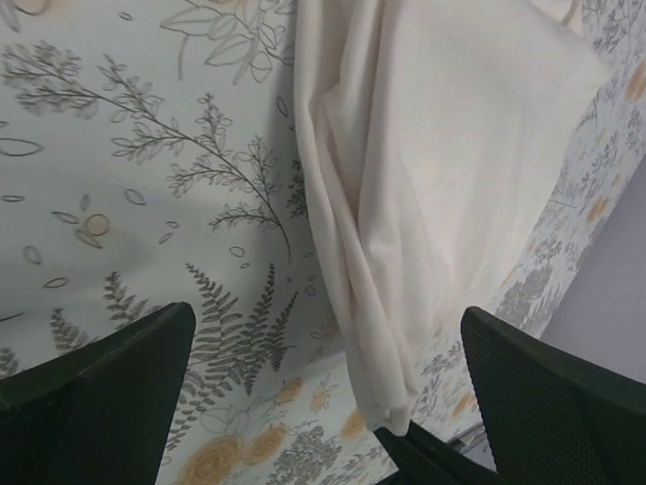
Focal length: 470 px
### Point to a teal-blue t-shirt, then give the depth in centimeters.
I don't see a teal-blue t-shirt.

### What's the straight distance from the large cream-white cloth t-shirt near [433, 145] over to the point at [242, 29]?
About 10.0 cm apart.

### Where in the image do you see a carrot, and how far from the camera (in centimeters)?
There isn't a carrot in this view.

